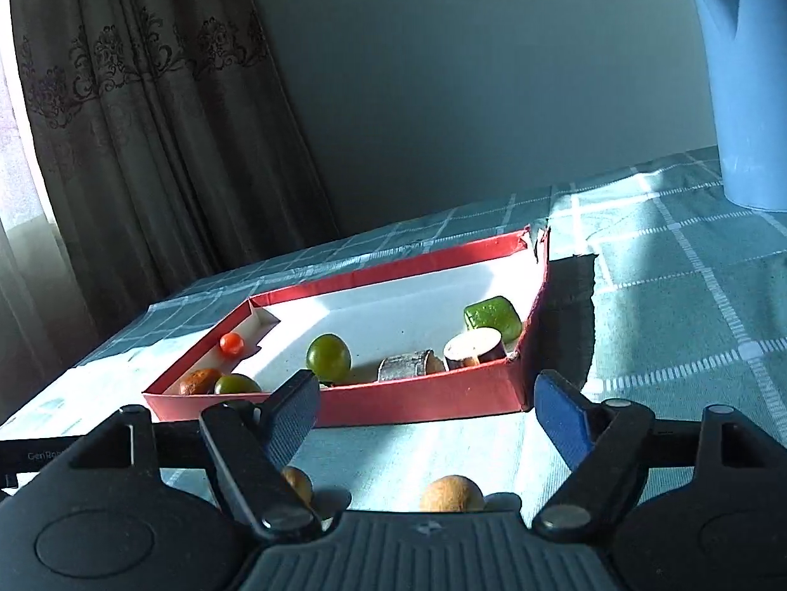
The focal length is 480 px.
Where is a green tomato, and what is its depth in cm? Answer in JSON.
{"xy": [328, 358], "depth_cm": 31.9}
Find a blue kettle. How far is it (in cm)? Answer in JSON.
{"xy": [779, 115], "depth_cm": 31.6}
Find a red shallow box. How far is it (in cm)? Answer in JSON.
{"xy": [399, 307], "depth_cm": 42.9}
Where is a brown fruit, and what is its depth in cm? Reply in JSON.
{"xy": [201, 381], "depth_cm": 33.8}
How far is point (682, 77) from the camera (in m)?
0.904
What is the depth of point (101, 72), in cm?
90.3
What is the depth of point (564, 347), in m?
0.286
